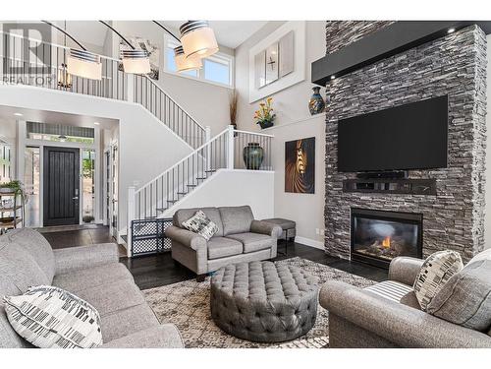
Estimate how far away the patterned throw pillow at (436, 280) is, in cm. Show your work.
Opposite edges: (459, 252), (417, 300)
Real size ≈ 37.8 cm
Size in pixels = √((459 - 417)² + (300 - 252)²) = 64 px
Focal length ≈ 270 px
Depth = focal length · real size / size in pixels = 270 · 37.8 / 64 = 159.5 cm
